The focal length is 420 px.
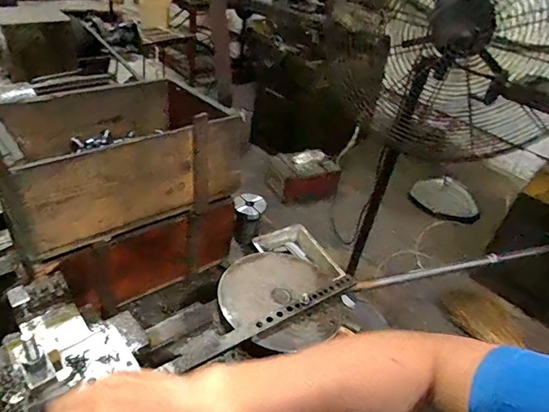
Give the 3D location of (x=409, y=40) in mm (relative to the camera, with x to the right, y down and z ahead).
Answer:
(353, -436, 1126)

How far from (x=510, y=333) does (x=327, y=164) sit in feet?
3.906

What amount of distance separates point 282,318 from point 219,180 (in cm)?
26.1

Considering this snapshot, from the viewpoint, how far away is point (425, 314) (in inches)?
69.75

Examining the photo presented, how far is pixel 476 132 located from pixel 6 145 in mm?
2401

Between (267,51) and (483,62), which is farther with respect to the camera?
(267,51)

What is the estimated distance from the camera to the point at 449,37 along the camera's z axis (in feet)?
3.432

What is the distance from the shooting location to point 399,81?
215.6 centimetres

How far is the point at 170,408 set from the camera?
269 mm

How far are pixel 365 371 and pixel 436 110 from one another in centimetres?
217.9

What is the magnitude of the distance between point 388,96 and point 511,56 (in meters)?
1.288

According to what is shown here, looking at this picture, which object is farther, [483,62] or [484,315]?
[484,315]

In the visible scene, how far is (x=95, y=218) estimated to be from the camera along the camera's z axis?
1.968ft

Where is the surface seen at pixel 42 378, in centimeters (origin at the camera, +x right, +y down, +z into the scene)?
(-22.3, 16.6, 39.3)

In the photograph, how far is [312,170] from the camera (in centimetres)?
235.9

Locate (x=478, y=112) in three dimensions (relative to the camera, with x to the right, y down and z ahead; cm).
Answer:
(101.9, -47.1, 216.8)

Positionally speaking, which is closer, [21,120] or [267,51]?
[21,120]

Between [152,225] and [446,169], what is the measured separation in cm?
239.7

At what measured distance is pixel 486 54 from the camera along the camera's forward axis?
1055mm

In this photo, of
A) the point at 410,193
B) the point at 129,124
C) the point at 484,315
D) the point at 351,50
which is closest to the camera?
the point at 129,124

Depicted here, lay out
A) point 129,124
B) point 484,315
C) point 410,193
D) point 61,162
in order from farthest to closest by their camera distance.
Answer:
1. point 410,193
2. point 484,315
3. point 129,124
4. point 61,162

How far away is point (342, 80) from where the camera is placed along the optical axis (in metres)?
2.357

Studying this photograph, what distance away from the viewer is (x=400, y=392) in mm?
339
